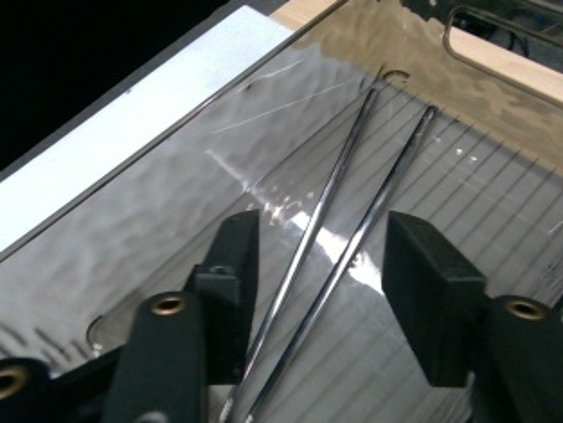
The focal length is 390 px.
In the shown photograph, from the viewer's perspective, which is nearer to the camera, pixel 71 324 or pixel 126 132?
pixel 71 324

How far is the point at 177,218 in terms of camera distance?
20.9 cm

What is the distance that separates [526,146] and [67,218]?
23.9cm

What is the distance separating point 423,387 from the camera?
0.17 metres

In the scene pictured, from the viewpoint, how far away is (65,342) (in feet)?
0.61

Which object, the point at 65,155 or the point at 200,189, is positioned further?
the point at 65,155

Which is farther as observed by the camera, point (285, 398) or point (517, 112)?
point (517, 112)

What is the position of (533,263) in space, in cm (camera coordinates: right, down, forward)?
(12.5, 2.6, 19.1)

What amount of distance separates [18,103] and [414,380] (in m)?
0.33

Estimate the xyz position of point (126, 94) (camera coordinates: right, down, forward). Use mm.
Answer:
(-118, -89, 298)

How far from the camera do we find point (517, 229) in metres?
0.20

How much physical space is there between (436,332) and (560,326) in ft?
0.07

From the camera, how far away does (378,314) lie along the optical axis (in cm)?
19.2

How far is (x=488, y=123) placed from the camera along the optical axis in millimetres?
232

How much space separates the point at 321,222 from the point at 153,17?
25.5 centimetres

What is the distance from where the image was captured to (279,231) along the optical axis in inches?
8.70

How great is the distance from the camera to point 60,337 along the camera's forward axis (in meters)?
0.18

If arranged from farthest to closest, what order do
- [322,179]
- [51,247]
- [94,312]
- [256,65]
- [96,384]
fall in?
[322,179]
[94,312]
[256,65]
[51,247]
[96,384]

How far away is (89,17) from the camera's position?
31.1cm

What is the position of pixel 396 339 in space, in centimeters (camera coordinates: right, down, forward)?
(5.5, 6.1, 18.5)

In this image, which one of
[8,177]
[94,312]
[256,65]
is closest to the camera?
[256,65]

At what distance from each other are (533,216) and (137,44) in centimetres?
32.6

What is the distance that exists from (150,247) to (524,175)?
208 mm
